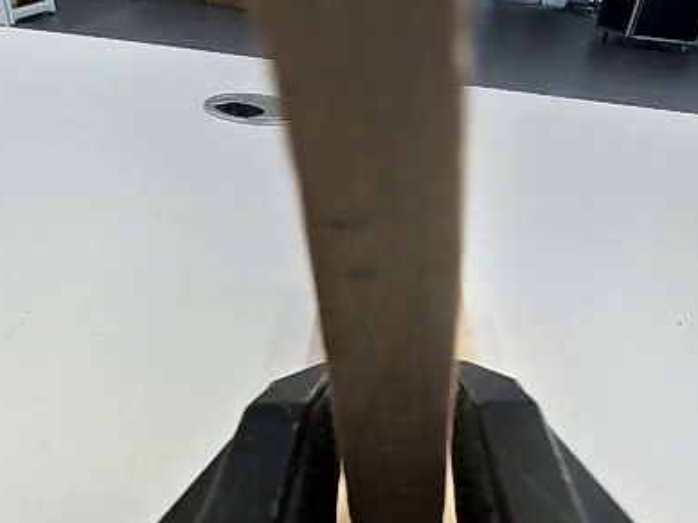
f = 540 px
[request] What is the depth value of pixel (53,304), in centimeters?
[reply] I'd say 17.7 cm.
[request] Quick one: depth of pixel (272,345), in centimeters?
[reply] Somewhere near 16.5 cm.
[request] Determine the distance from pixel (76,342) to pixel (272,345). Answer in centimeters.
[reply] Just about 5.4 cm.
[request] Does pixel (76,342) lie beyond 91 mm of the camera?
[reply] yes
